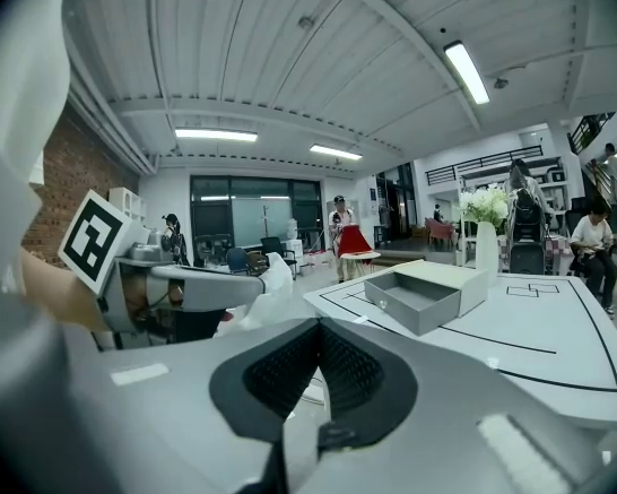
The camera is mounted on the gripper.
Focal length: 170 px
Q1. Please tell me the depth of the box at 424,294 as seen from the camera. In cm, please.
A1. Depth: 40.3 cm.

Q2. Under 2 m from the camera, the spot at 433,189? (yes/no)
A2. no

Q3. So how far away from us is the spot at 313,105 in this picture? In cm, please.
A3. The depth is 203.6 cm.

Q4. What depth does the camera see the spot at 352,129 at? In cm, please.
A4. Roughly 268.9 cm from the viewpoint.

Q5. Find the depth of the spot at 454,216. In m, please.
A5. It's about 3.765 m away.

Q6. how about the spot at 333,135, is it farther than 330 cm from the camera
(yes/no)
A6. no

